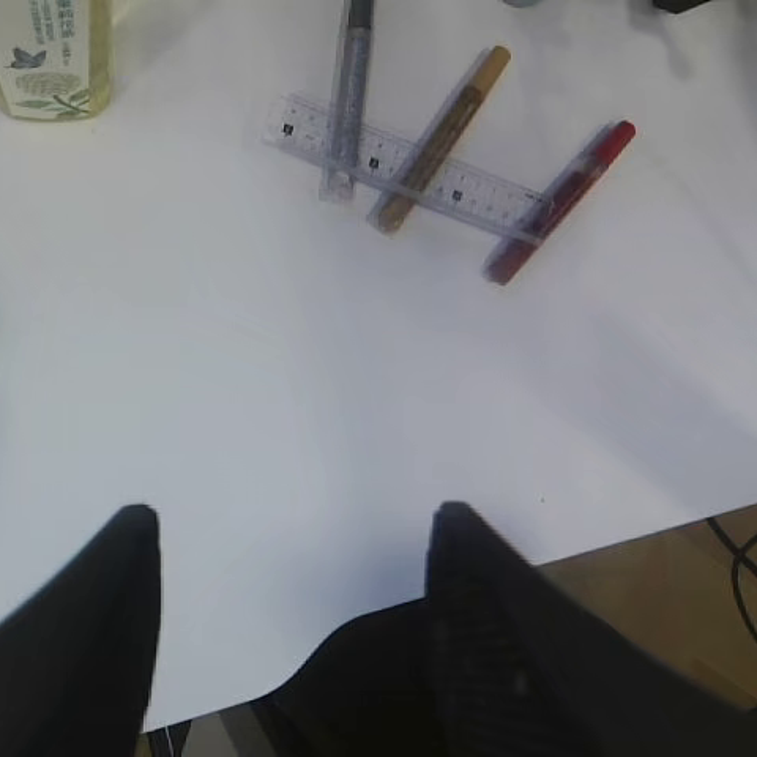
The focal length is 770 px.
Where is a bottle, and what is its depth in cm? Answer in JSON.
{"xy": [44, 54], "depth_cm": 32.4}
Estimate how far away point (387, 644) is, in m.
0.520
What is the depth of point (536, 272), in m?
0.448
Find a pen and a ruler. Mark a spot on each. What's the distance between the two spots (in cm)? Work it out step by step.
Pen: pixel (590, 166), depth ≈ 45.4 cm
Ruler: pixel (464, 193), depth ≈ 43.7 cm
Gap in the image plane ≈ 7.9 cm
Depth gap = 45.4 - 43.7 = 1.7 cm
Straight-line distance = √(gap in the image plane² + depth gap²) = √(7.9² + 1.7²) = 8.1 cm
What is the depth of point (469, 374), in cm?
43.3
